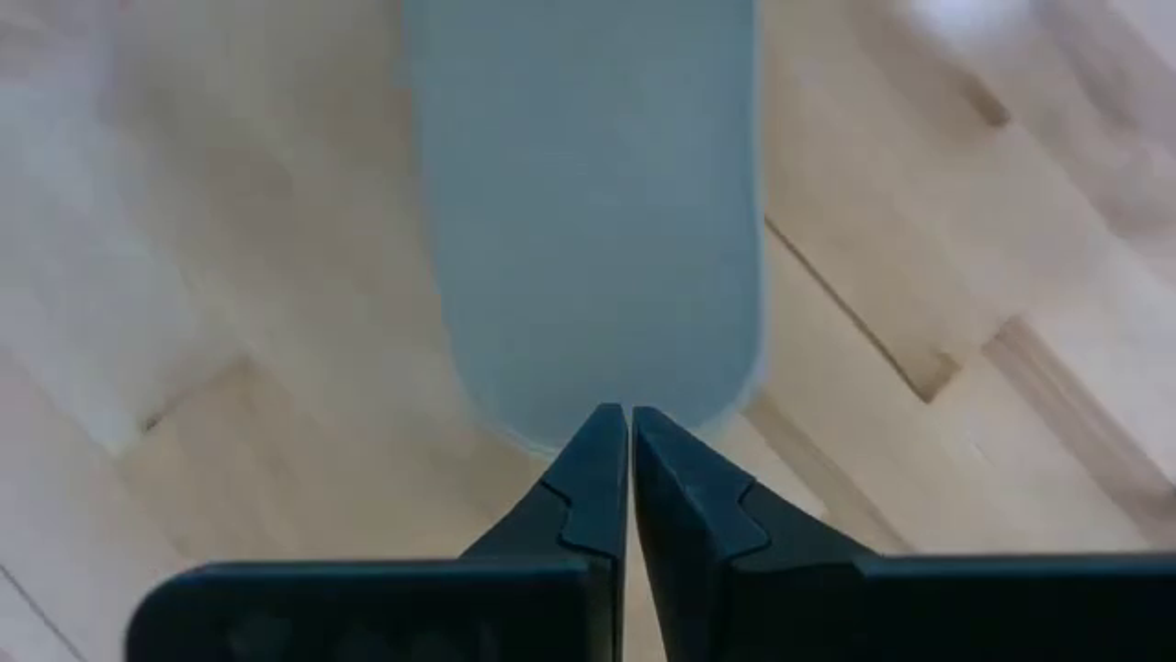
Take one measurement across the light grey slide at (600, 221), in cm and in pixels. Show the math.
Real span ≈ 9.5 cm
Edge pixels: (429, 227), (760, 217)
Apparent span = √((760 − 429)² + (227 − 217)²) = 331 px
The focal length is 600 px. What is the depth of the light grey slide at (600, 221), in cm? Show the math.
Depth = focal length × real span / apparent span = 600 × 9.5 / 331 = 17.2 cm
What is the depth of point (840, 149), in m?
0.182
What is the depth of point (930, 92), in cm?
18.7
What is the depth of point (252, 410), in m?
0.156
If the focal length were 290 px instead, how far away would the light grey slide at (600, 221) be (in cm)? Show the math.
Depth = focal length × real span / apparent span = 290 × 9.5 / 331 = 8.3 cm
